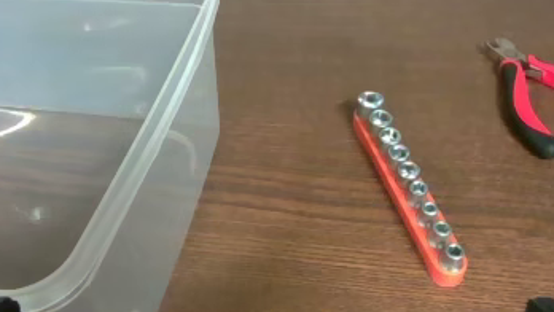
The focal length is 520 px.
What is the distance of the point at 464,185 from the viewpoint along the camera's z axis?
0.945 ft

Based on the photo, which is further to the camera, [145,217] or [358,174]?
[358,174]

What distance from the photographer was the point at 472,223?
0.272 m

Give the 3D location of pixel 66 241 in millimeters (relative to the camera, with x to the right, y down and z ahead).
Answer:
(-113, 45, 275)

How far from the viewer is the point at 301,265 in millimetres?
259

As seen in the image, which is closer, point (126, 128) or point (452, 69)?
point (126, 128)

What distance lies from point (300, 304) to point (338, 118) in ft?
0.425

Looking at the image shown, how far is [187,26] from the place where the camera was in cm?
27.9

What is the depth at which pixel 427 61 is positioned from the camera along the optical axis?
36.6cm

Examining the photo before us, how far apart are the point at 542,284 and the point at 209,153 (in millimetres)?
185

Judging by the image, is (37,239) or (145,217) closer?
(145,217)

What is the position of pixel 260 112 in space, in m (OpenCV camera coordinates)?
(-0.011, -0.029, 0.337)

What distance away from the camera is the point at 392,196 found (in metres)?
0.279

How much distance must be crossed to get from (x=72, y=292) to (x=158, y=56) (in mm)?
173

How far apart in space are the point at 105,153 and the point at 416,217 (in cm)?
18.8

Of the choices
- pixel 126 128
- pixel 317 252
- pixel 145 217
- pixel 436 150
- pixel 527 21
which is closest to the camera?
pixel 145 217

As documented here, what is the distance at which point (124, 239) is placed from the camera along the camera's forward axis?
0.185m

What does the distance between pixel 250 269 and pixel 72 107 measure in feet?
0.575

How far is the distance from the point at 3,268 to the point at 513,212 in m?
0.267

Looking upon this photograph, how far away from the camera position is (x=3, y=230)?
0.282 m

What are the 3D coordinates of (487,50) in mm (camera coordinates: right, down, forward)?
(151, -76, 370)

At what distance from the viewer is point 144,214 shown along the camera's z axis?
0.671ft

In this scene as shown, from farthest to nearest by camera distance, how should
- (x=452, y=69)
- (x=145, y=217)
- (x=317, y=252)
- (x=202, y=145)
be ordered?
(x=452, y=69) → (x=202, y=145) → (x=317, y=252) → (x=145, y=217)
